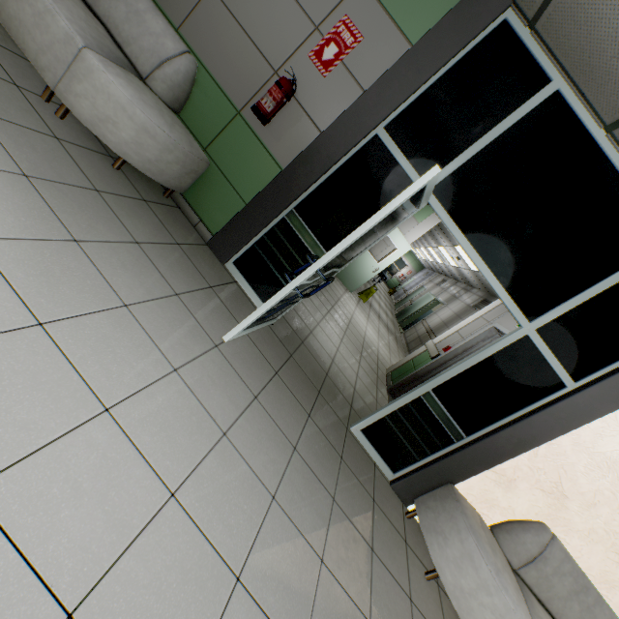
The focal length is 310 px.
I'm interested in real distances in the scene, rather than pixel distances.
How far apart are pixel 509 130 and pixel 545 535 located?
3718 millimetres

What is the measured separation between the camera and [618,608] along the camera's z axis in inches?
121

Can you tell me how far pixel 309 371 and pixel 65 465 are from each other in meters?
2.46

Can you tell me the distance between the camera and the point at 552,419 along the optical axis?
287 cm

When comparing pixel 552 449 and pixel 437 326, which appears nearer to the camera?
pixel 552 449

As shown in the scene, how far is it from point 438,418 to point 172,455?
2.63m

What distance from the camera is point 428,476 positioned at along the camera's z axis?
3.24 meters

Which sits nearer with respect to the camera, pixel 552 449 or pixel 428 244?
pixel 552 449

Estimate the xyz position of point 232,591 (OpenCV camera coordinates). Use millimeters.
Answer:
(-347, 1274, 1398)

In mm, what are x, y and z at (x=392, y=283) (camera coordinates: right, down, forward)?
(7009, -2173, 26234)

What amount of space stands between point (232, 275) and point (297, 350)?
1.12 metres

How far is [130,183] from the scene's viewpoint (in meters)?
2.83

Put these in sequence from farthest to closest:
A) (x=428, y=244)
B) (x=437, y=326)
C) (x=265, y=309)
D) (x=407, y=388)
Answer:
(x=428, y=244), (x=437, y=326), (x=407, y=388), (x=265, y=309)

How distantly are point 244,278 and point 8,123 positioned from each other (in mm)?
2053

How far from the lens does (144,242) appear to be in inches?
97.0

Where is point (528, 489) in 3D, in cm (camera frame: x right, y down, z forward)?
(217, 178, 306)

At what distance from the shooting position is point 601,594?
309 centimetres

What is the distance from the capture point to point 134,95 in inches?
97.9

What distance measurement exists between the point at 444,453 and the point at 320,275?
7.90 ft

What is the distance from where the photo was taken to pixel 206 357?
87.5 inches

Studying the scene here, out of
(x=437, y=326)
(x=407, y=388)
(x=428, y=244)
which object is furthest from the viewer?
(x=428, y=244)

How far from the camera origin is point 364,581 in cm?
212

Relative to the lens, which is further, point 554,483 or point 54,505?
point 554,483
